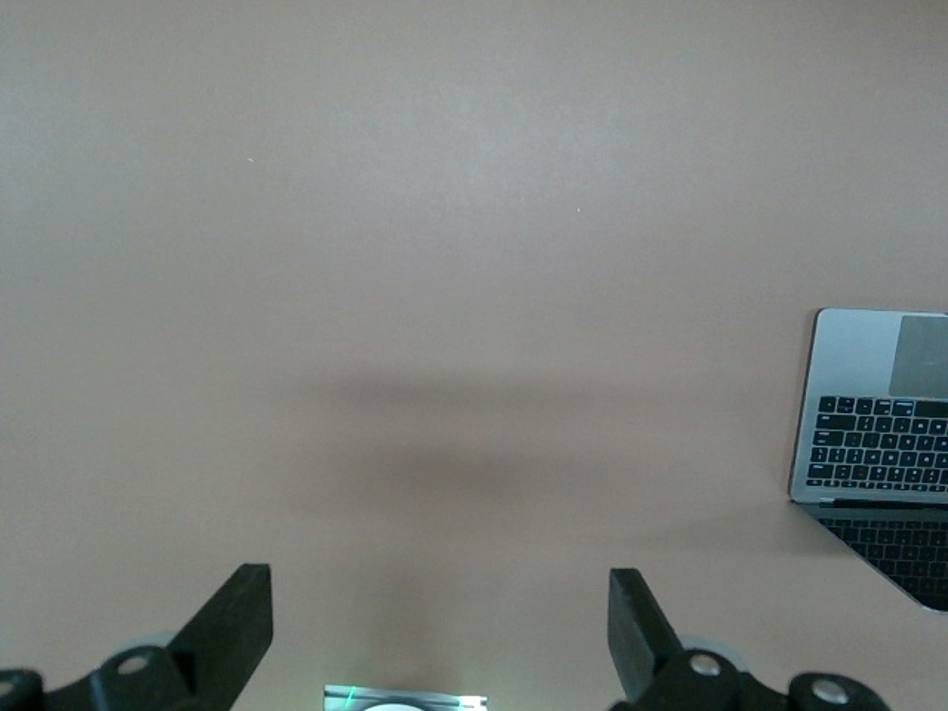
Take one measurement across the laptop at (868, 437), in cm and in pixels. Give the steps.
Actual span ≈ 24.7 cm
Opposite edges: (868, 310), (868, 562)
Span in pixels = 562 − 310 = 252 px
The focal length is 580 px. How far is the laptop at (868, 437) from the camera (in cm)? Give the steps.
Distance from the camera = focal length × actual span ÷ span in pixels = 580 × 24.7 ÷ 252 = 56.8 cm
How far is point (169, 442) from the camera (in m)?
0.63
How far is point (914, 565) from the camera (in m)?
0.50
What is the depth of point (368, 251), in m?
0.58
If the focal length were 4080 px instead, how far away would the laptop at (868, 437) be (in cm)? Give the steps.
Distance from the camera = focal length × actual span ÷ span in pixels = 4080 × 24.7 ÷ 252 = 399.9 cm
